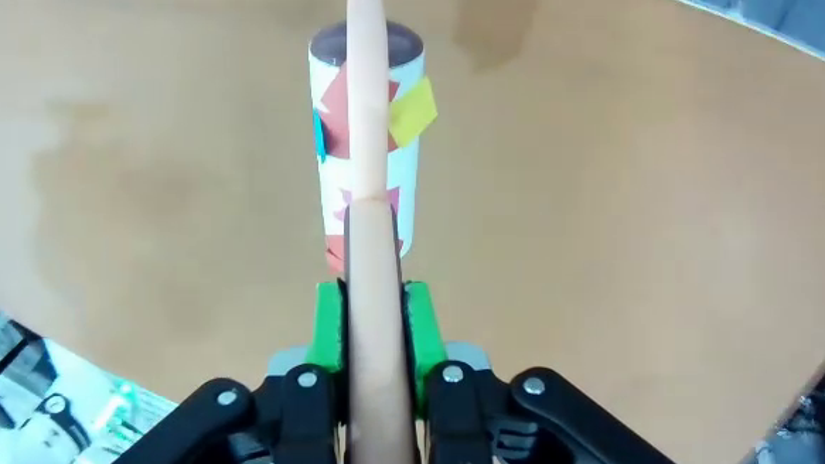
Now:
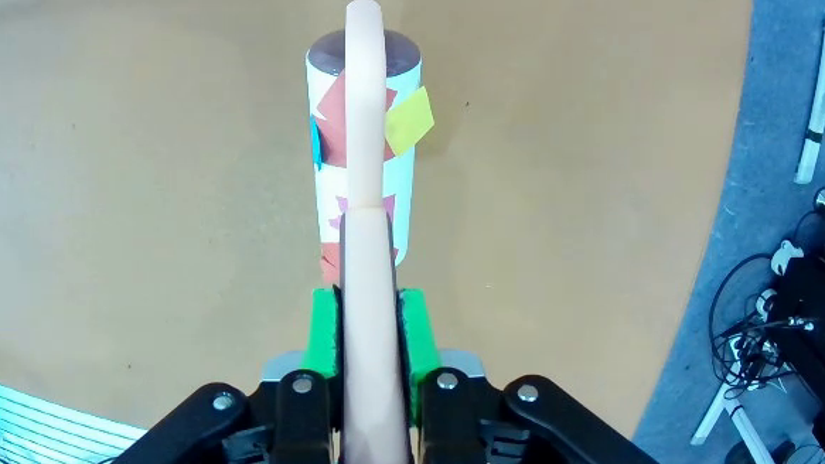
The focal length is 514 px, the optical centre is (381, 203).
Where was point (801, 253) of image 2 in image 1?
out of view
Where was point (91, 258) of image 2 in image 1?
hidden
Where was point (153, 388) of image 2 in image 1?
hidden
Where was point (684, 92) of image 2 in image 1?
[807, 350]
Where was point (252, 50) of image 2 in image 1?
[554, 290]
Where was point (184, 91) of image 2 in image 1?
[490, 301]
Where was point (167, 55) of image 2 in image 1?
[483, 276]
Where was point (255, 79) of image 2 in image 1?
[549, 308]
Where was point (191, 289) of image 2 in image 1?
hidden
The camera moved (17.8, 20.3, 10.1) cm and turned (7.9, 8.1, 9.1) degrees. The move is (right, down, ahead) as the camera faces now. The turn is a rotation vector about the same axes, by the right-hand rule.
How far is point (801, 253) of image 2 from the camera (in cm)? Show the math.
Same point in image 1: out of view, so can't triangulate
Depth ~ 108.8 cm
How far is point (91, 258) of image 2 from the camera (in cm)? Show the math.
Same point in image 1: hidden, so can't triangulate
Depth ~ 36.9 cm
